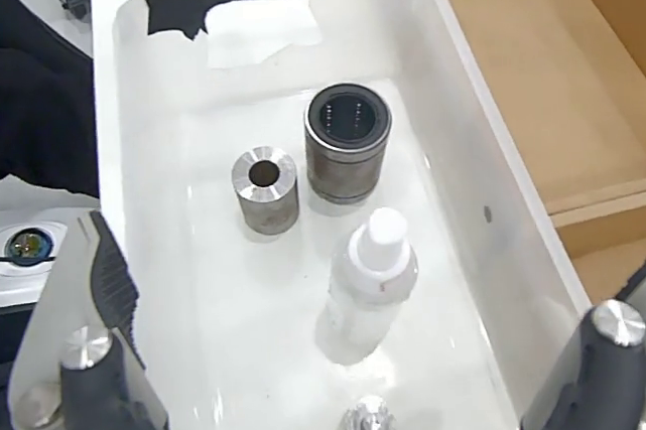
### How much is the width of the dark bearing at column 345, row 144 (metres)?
My estimate is 0.046 metres.

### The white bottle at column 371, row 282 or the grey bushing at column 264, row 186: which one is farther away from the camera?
I think the grey bushing.

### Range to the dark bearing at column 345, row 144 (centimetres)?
Depth: 27.1 centimetres.

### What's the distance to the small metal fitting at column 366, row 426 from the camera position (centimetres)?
Estimated at 26.8 centimetres.

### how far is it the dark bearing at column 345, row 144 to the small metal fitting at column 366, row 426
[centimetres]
I get 15.9 centimetres.

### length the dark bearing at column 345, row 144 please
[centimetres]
Estimated 7.8 centimetres.

